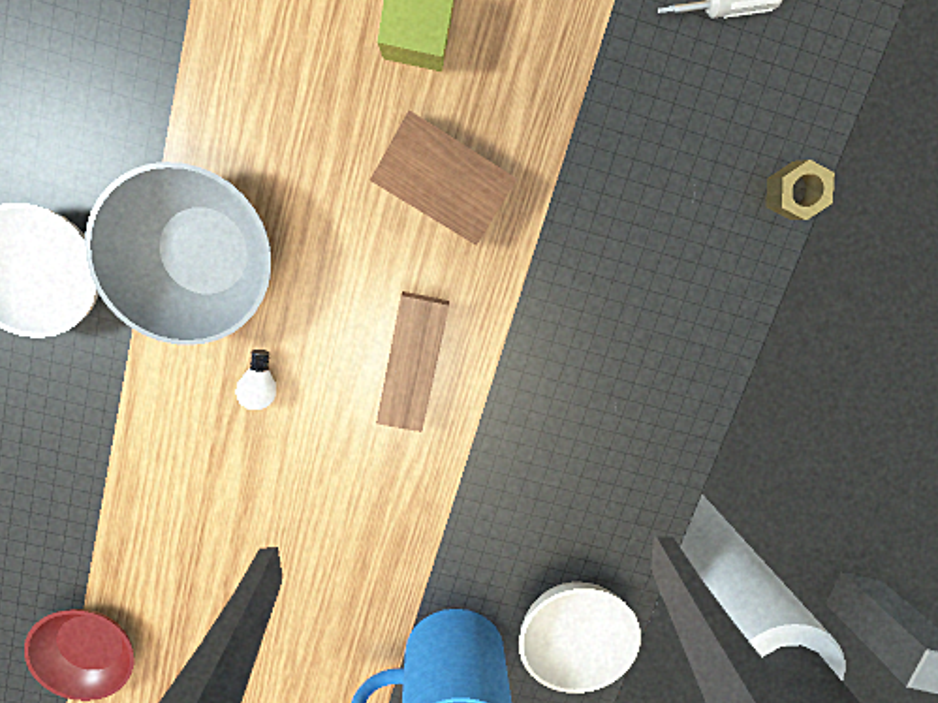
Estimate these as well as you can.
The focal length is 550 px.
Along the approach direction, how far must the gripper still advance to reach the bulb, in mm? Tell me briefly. Around 209 millimeters to go.
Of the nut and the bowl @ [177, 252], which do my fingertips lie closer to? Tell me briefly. closer: the bowl
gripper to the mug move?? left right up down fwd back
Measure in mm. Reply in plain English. 9 millimeters to the left, 235 millimeters down and 157 millimeters forward from the fingertips.
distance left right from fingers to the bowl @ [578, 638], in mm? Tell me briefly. Looks like 94 millimeters to the right.
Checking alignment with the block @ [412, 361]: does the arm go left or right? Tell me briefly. Left, I think.
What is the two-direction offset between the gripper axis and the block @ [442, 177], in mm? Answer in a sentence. Move the gripper 9 millimeters to the left and 78 millimeters up.
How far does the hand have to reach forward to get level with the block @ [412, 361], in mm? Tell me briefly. Estimated 217 millimeters.
